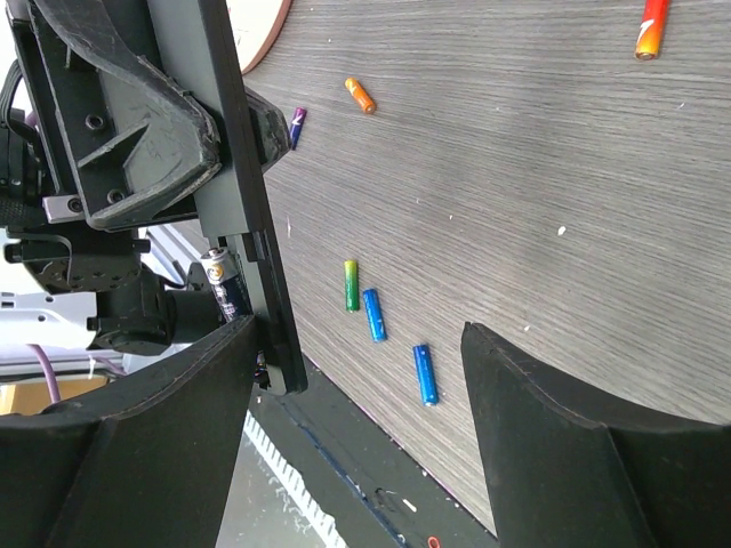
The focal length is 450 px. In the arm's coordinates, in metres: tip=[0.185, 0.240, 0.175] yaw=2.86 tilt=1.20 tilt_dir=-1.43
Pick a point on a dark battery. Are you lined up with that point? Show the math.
Dark battery: pixel (225, 280)
Going straight down, the gripper lands at: (561, 332)
Offset right in the picture ≈ -0.028 m
Offset up in the picture ≈ 0.015 m
Picture right, in the arm's axes = (cos(yaw), sin(yaw)) = (cos(2.86), sin(2.86)) = (-0.961, 0.278)
Picture up, in the arm's axes = (-sin(yaw), cos(yaw)) = (-0.278, -0.961)
Move = offset right × picture right + offset up × picture up = -0.028 × (-0.961, 0.278) + 0.015 × (-0.278, -0.961) = (0.023, -0.022) m
Target = tip + move = (0.185, 0.240) + (0.023, -0.022) = (0.208, 0.218) m
Distance to move = √(0.023² + (-0.022)²) = 0.032 m
Lined up (within 0.02 m)? 0.032 ≥ 0.02, so no
